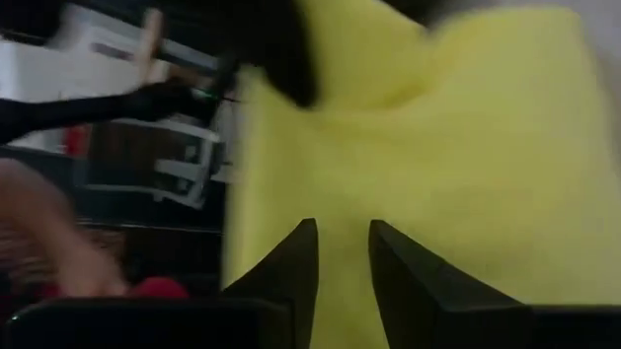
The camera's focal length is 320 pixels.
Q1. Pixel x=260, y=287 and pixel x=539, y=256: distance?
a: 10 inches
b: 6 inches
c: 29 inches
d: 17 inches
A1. b: 6 inches

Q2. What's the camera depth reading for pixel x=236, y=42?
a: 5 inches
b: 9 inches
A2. a: 5 inches

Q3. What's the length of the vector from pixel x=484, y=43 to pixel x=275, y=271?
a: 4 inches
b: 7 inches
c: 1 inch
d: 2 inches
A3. b: 7 inches

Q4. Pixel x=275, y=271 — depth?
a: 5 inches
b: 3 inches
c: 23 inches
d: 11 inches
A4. b: 3 inches

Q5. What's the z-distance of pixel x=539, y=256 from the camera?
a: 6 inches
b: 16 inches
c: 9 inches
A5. a: 6 inches

